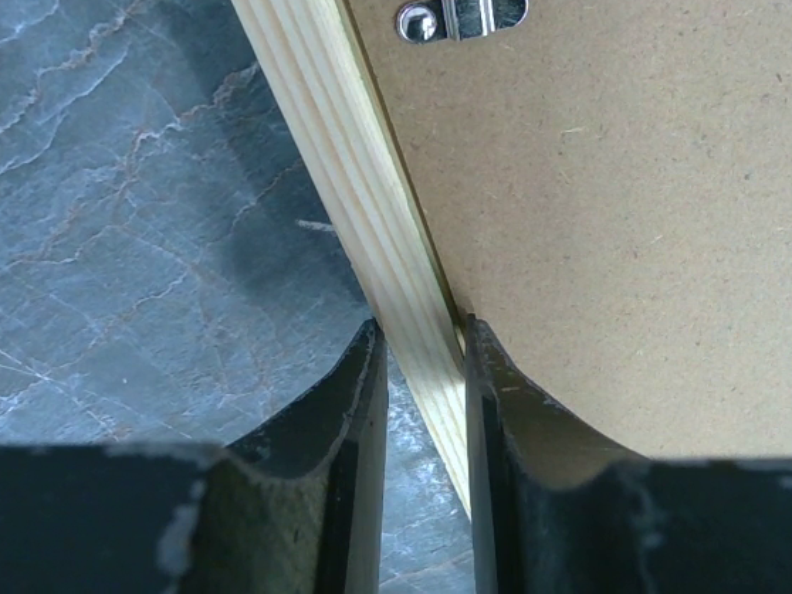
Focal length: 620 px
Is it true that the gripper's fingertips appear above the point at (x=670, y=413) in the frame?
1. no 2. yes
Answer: 2
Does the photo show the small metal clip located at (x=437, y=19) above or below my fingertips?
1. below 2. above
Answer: 2
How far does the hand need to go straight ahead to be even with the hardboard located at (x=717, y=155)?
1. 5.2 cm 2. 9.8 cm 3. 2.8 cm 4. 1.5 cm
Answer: 3
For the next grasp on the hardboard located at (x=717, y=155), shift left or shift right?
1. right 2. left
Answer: 1
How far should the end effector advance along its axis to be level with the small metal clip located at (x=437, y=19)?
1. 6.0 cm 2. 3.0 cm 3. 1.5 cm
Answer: 2
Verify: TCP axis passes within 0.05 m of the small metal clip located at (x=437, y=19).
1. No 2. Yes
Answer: 1
